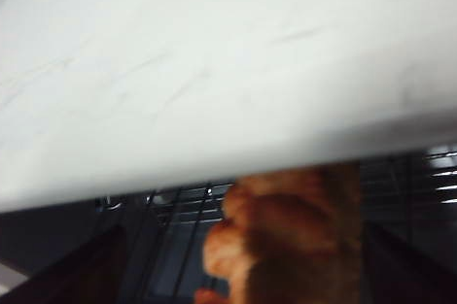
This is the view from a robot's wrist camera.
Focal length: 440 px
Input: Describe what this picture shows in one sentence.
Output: A blurry close-up shows a large pale surface across the top, with a lumpy orange-brown object below it in front of a dark metal wire rack.
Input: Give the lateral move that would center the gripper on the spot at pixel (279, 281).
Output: 1 cm to the right
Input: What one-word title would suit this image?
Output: Close-up
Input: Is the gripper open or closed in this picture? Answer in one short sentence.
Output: It can't be clearly told from this blurry view.
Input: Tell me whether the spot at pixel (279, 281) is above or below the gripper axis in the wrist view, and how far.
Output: 1 cm down
